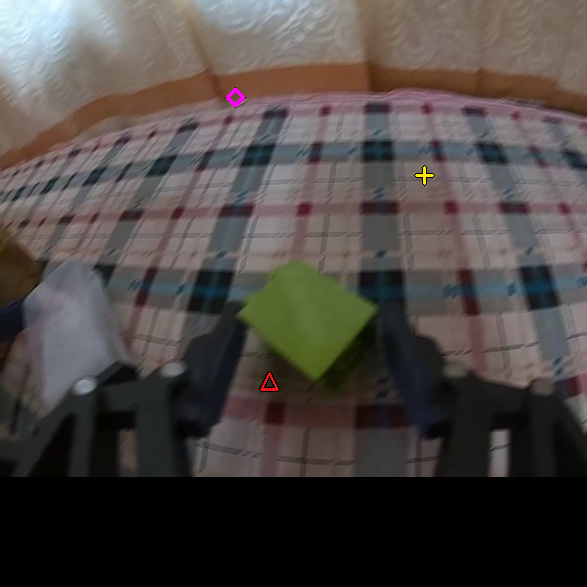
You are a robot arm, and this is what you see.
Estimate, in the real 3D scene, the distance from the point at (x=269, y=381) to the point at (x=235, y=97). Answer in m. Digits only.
0.252
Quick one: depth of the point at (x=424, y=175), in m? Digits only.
0.178
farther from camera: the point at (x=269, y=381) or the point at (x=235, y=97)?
point at (x=235, y=97)
